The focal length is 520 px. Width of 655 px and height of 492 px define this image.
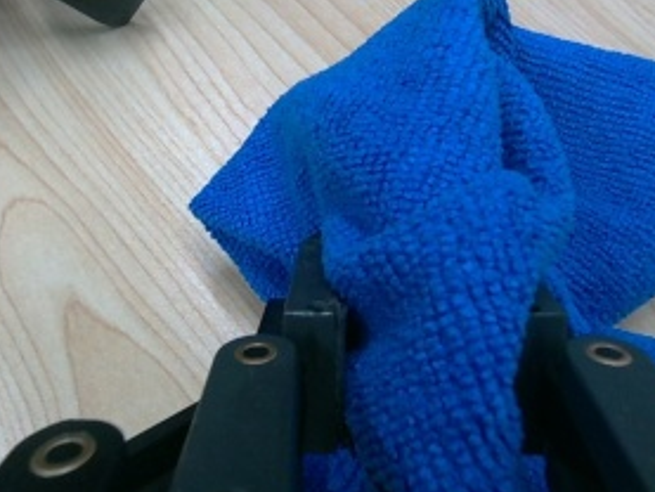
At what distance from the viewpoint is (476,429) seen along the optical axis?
0.217 feet

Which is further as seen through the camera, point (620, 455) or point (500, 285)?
point (500, 285)

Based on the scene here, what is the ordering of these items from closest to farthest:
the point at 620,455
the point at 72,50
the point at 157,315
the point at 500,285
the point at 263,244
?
the point at 620,455 < the point at 500,285 < the point at 263,244 < the point at 157,315 < the point at 72,50

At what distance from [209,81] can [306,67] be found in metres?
0.04

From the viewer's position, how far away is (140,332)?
5.39 inches

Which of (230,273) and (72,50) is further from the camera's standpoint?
(72,50)

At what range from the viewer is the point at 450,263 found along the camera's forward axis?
72 mm

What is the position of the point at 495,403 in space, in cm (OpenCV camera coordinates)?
(2.2, 2.1, 6.6)

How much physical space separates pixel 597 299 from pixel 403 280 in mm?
62

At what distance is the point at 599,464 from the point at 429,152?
0.05 meters

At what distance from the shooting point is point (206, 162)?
165mm

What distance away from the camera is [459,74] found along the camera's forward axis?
0.09 metres

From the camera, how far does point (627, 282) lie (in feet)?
0.35

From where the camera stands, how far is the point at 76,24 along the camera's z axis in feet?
0.66

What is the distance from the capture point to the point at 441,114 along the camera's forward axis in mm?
84

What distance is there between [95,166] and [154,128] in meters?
0.02

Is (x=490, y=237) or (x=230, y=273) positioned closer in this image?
(x=490, y=237)

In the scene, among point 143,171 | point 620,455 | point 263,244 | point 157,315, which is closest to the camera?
point 620,455

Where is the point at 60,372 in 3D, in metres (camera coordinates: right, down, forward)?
(-0.067, 0.032, 0.132)

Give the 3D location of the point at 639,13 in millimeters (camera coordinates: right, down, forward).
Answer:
(126, -94, 198)

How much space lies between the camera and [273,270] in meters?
0.11

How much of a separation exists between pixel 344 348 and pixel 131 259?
0.09 meters

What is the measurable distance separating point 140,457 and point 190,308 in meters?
0.08
